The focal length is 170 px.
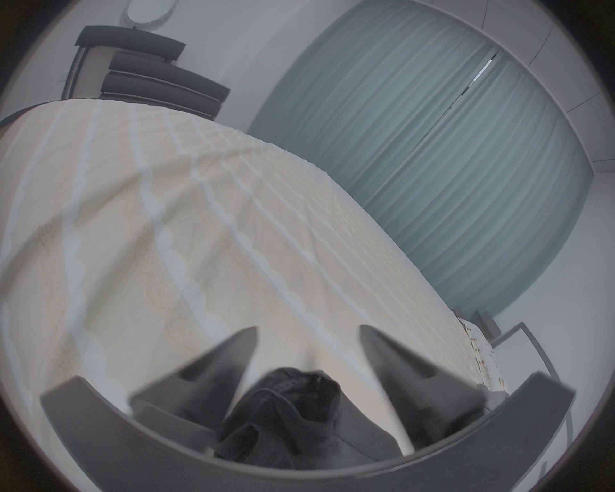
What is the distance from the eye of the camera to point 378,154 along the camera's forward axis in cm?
122.1

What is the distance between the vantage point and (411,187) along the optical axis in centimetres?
116.3

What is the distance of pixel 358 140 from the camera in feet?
4.144

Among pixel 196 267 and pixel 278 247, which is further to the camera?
pixel 278 247

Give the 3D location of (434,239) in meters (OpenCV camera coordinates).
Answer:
(1.040, -0.053, 1.155)

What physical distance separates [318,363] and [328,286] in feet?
0.330

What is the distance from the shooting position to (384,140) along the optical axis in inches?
45.99

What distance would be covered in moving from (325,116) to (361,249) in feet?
5.085

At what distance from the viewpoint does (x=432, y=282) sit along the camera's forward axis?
121.5cm

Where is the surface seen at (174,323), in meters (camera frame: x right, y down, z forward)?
(-0.082, 0.048, 0.080)

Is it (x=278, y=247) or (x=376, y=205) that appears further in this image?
(x=376, y=205)

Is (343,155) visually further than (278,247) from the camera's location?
Yes

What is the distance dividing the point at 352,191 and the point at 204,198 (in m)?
1.396

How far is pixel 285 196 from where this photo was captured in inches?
12.96

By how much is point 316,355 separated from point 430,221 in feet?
4.746

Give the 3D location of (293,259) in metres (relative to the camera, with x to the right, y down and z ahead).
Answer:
(-0.016, 0.017, 0.205)

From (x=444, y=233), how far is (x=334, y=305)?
1.426 m

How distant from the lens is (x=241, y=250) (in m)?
0.160

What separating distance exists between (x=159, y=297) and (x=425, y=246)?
155.0 cm

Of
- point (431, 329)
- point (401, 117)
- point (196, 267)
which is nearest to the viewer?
point (196, 267)

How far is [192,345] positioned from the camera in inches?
3.13

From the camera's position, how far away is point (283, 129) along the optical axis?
5.118ft

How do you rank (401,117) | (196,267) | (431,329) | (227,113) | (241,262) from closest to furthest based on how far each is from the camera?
(196,267), (241,262), (431,329), (401,117), (227,113)
